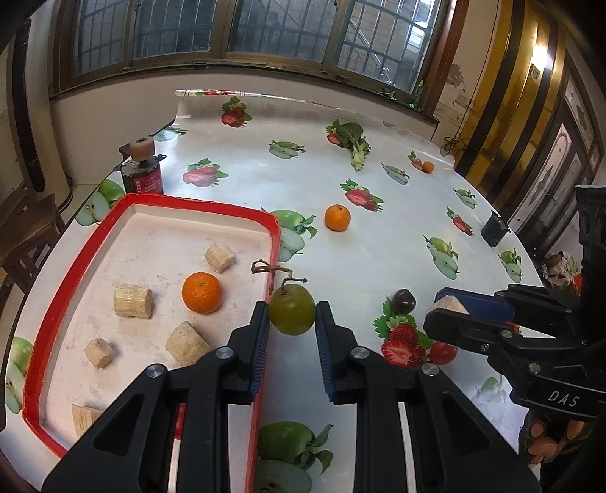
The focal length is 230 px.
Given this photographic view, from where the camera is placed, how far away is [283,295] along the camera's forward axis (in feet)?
0.391

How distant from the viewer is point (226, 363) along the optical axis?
73 mm

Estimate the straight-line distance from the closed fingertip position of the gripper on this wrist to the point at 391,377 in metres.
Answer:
0.075

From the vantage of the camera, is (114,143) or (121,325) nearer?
(121,325)

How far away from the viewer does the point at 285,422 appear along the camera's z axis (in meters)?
0.147

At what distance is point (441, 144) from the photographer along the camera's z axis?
1243mm

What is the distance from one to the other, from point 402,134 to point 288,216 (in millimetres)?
512

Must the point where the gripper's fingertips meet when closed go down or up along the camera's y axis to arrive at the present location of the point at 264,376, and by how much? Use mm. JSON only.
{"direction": "down", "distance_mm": 70}

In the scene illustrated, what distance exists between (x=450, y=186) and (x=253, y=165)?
57.4 centimetres

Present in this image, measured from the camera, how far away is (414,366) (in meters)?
0.196

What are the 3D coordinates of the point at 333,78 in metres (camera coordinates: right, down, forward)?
(0.237, -0.950, 1.036)

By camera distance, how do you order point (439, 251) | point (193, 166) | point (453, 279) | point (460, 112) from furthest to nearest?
point (460, 112)
point (193, 166)
point (439, 251)
point (453, 279)

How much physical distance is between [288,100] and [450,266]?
50.2cm

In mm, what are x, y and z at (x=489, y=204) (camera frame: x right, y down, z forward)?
(581, -128, 492)

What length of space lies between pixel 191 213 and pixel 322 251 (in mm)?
166

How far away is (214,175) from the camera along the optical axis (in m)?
0.351

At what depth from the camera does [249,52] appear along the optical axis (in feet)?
3.241

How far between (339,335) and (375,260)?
8.50 inches

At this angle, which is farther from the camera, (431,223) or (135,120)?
(135,120)

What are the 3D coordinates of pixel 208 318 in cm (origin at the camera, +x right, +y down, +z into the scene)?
(-7.4, 6.3, 19.4)

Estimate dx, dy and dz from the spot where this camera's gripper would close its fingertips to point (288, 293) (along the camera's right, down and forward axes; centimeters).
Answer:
(-0.1, -1.1, -1.1)

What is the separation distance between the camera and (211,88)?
3.430 feet

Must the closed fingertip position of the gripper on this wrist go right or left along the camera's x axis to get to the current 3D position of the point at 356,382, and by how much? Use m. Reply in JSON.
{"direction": "right", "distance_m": 0.023}

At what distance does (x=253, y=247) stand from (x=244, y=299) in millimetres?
68

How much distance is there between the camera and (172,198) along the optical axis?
0.823 ft

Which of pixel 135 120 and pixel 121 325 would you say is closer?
pixel 121 325

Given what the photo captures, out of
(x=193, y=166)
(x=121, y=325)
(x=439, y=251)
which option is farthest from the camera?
(x=193, y=166)
